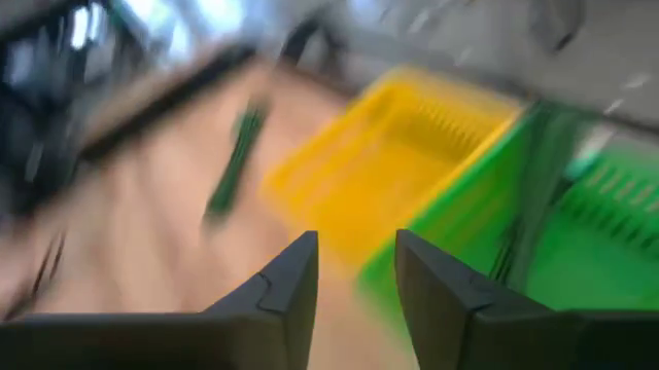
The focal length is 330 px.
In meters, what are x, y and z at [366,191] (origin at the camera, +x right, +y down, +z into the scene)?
(0.033, 0.004, 0.280)

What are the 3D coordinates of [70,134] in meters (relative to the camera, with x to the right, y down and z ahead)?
(-0.382, -0.079, 0.494)

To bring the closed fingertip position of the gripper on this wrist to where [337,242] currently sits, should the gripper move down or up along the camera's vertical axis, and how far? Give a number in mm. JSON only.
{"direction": "down", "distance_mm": 24}

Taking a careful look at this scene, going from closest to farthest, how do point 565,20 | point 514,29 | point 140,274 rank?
point 140,274
point 565,20
point 514,29

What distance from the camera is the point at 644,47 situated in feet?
4.471

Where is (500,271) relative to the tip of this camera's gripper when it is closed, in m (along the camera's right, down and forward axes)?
(0.097, 0.034, 0.096)

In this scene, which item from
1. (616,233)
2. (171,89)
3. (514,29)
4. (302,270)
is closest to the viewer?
(302,270)

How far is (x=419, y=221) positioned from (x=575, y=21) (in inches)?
74.87

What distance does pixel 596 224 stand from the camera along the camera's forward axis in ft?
0.673

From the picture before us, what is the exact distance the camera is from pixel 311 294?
8.5 cm

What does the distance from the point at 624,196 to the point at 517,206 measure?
5.4cm

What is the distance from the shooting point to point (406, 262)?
3.67 inches

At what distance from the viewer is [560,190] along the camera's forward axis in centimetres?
19.2

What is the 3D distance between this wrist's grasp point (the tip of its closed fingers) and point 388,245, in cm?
8.0

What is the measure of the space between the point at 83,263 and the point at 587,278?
42.7 centimetres

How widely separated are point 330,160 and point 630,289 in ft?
0.678

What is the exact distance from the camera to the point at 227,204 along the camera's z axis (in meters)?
0.326

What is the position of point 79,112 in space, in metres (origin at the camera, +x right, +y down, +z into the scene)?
(-0.427, -0.129, 0.573)

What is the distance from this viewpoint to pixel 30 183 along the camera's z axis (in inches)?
16.89

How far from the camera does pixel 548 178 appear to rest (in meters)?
0.189

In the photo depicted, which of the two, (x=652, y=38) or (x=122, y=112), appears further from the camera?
(x=652, y=38)

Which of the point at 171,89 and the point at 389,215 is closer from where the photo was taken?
the point at 389,215

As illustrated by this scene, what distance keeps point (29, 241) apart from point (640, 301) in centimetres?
56.7

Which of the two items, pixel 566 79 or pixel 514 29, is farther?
pixel 514 29

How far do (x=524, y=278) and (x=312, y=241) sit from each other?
0.537ft

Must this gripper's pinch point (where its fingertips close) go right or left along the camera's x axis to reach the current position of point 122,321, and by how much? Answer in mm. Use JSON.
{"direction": "left", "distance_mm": 32}

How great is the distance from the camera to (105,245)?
1.139 feet
